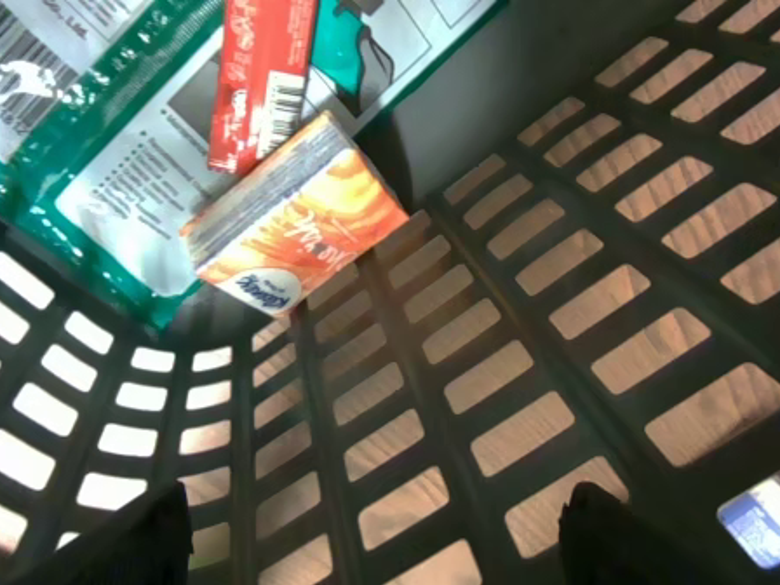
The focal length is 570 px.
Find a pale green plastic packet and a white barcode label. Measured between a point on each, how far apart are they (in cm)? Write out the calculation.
Pale green plastic packet: pixel (28, 103), depth ~ 19.8 cm
White barcode label: pixel (284, 84), depth ~ 19.9 cm
Offset in the image plane ~ 9.1 cm
Depth offset = 19.9 - 19.8 = 0.1 cm
Straight-line distance = sqrt(offset in the image plane**2 + depth offset**2) = sqrt(9.1**2 + 0.1**2) = 9.1 cm
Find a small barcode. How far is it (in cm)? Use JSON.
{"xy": [2, 63], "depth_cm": 19.1}
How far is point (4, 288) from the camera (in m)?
0.200
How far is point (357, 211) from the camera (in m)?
0.208
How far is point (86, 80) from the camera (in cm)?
19.7
